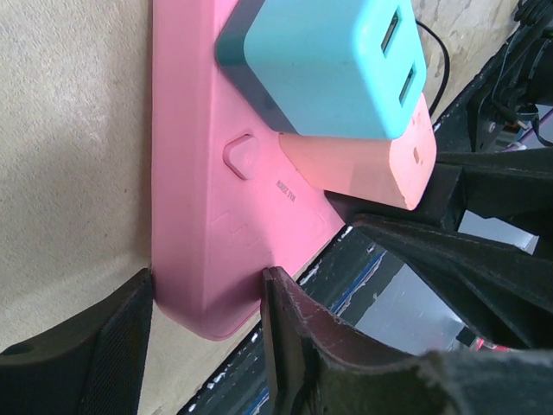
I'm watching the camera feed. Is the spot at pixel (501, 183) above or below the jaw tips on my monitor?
Above.
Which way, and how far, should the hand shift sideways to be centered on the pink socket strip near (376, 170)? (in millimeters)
Right: 53 millimeters.
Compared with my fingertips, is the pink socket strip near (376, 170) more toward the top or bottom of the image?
Top.
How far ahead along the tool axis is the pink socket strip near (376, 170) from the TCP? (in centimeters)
0.6 centimeters.
